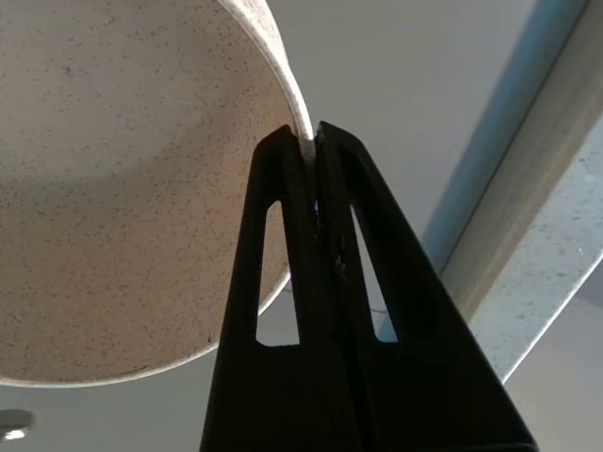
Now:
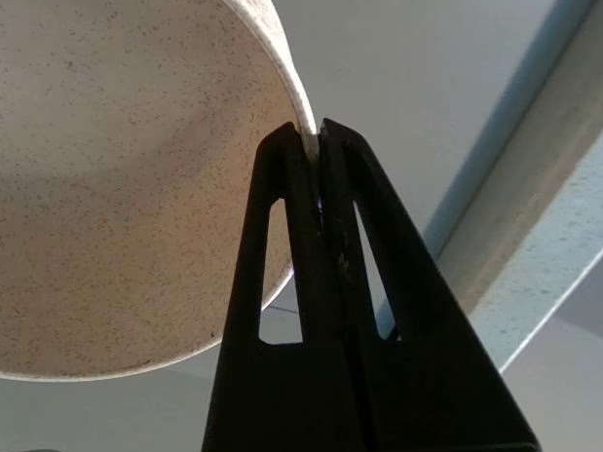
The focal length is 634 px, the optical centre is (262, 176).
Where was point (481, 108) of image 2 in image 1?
[483, 82]
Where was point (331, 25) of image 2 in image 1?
[320, 1]
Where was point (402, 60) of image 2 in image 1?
[396, 35]
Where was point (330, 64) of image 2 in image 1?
[323, 41]
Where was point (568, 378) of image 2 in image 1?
out of view
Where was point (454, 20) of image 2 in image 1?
out of view
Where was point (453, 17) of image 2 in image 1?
out of view
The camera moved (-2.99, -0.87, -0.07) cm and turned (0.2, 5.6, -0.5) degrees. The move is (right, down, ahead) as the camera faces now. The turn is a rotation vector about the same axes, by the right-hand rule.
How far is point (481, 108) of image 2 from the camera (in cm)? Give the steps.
In image 1: (483, 82)
Lens distortion: small
With the camera's turn undone = (483, 82) rotated by (-0.2, -5.6, 0.5) degrees = (416, 89)
Disparity in x = 416 − 481 = -65 px
Pixels from centre = 416 − 262 = 154 px
Depth = (focal length × move right − pixels from centre × move ahead) ÷ disparity = (634 × (-2.99) − 154 × (-0.07)) ÷ (-65) = (-1895.66 − (-10.78)) ÷ (-65) = -1884.88 ÷ (-65) = 29.0 cm
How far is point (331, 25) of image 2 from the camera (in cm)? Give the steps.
In image 1: (320, 1)
Lens distortion: small
With the camera's turn undone = (320, 1) rotated by (-0.2, -5.6, 0.5) degrees = (259, 4)
Disparity in x = 259 − 331 = -72 px
Pixels from centre = 259 − 262 = -3 px
Depth = (focal length × move right − pixels from centre × move ahead) ÷ disparity = (634 × (-2.99) − (-3) × (-0.07)) ÷ (-72) = (-1895.66 − 0.21) ÷ (-72) = -1895.87 ÷ (-72) = 26.3 cm
